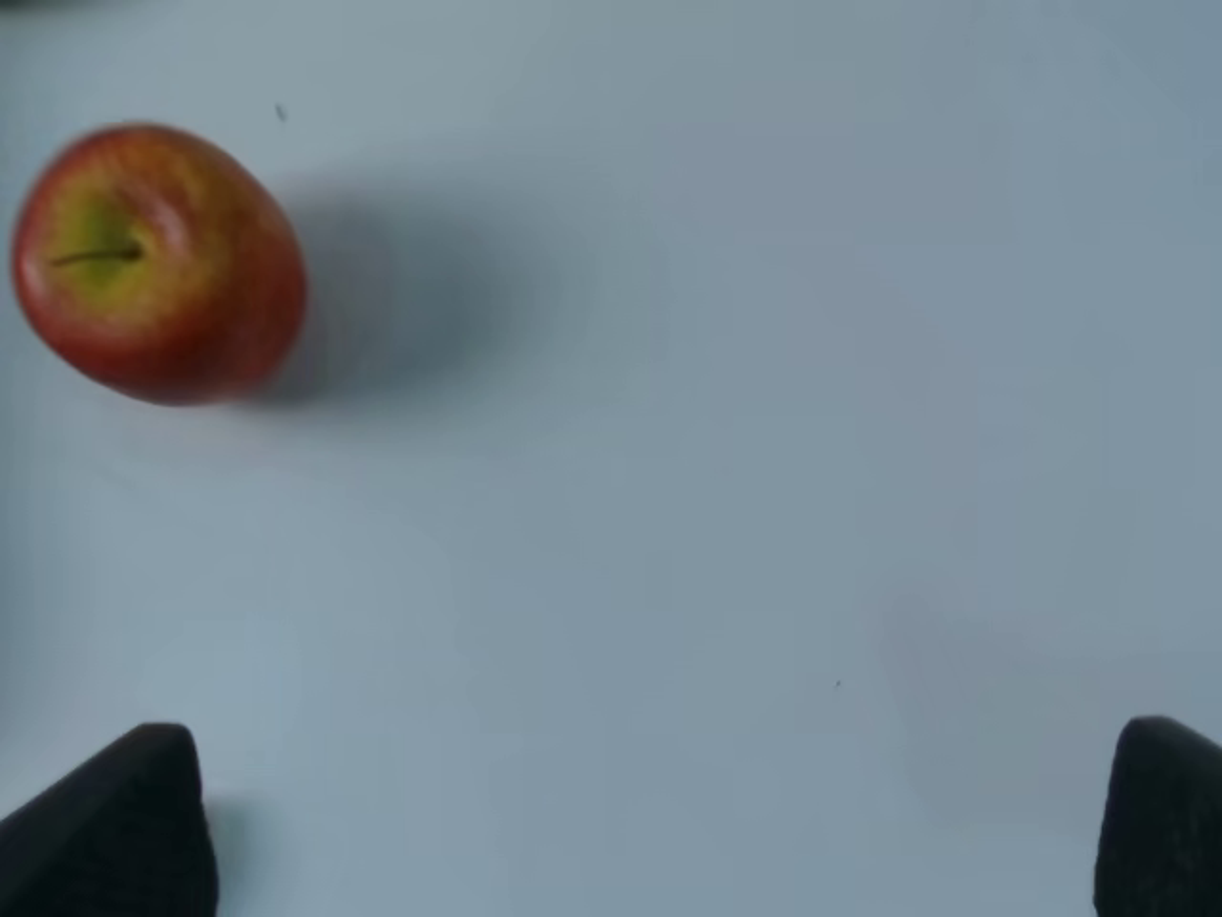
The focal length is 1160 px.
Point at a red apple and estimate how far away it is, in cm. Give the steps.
Position in the image: (159, 262)
Endpoints: (104, 384), (221, 150)
Size in the image = sqrt((221 - 104)^2 + (384 - 150)^2) = 262 px
Physical size: about 7.5 cm
Depth = focal length * physical size / size in the image = 1160 * 7.5 / 262 = 33.2 cm
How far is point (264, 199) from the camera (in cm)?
34.8
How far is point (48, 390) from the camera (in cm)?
40.6
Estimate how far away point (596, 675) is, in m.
0.38
